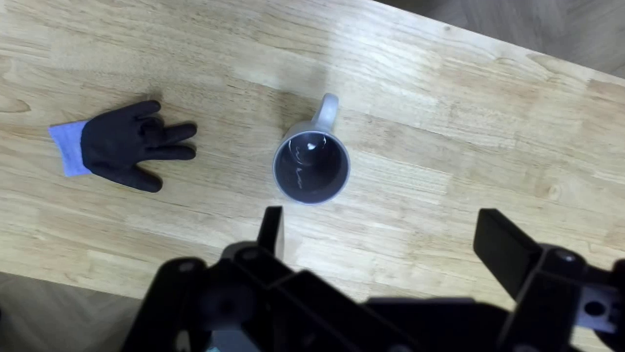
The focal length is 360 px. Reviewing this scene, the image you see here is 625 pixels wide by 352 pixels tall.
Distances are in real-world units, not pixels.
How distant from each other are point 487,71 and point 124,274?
61.1 centimetres

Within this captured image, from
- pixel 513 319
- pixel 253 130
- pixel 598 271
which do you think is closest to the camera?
pixel 513 319

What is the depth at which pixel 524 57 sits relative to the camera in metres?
0.482

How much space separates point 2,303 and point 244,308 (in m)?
1.755

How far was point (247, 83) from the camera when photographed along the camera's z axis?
48.0 cm

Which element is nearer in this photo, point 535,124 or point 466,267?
point 535,124

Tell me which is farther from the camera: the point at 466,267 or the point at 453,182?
the point at 466,267

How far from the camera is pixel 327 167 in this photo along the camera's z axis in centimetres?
46.2

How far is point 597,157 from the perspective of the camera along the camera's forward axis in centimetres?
52.8

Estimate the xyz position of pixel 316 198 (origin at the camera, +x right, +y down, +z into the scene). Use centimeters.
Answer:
(0.2, 2.3, 40.4)

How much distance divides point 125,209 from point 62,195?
88 mm

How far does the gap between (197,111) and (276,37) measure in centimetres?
14.4

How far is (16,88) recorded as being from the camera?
0.470 m

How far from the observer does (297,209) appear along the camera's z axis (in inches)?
21.13

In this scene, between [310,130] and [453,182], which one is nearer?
[310,130]

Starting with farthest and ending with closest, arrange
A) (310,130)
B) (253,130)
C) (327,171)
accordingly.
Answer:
1. (253,130)
2. (327,171)
3. (310,130)

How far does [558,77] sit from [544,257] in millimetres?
485

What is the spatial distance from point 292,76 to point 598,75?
41.9cm

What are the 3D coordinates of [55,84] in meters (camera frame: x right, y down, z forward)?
(-0.339, -0.123, 0.471)

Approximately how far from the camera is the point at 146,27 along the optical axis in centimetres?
45.4

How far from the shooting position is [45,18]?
0.447 metres

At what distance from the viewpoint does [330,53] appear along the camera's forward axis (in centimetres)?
47.1

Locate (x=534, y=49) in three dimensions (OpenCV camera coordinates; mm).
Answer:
(699, -407, 1137)
